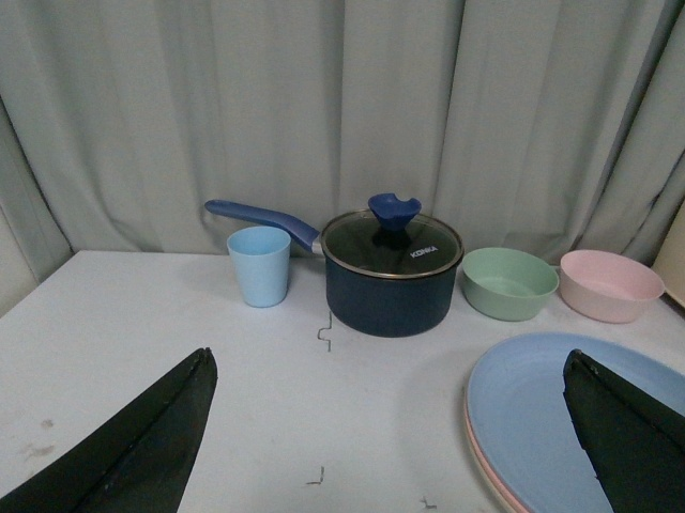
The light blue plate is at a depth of 0.368m.
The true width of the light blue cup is 0.065m.
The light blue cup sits 0.548m from the camera.
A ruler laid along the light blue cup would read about 0.103m.
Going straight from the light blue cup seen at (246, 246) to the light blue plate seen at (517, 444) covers 0.373m.
